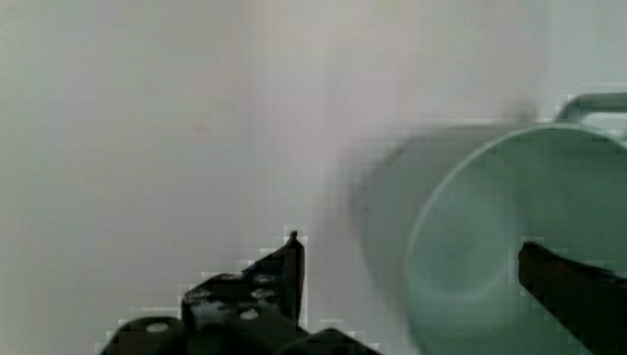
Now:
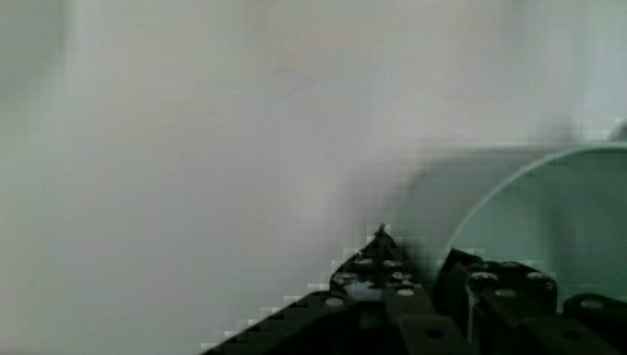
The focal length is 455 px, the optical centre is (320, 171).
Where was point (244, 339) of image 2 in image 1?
on the gripper
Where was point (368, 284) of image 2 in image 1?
on the gripper
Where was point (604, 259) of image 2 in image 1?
out of view
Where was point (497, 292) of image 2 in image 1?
on the gripper
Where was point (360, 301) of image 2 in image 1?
on the gripper
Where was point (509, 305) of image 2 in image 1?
on the gripper
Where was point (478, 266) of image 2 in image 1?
on the gripper
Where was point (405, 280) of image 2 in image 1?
on the gripper
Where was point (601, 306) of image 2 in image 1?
on the gripper
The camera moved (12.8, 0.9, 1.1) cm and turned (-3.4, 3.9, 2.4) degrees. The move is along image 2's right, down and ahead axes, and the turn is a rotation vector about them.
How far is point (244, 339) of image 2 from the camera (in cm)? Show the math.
Match in image 1: it moves with the camera, so can't triangulate
Estimated depth ≈ 9.3 cm
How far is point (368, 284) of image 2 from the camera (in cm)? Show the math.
Match in image 1: it moves with the camera, so can't triangulate
Estimated depth ≈ 11.9 cm
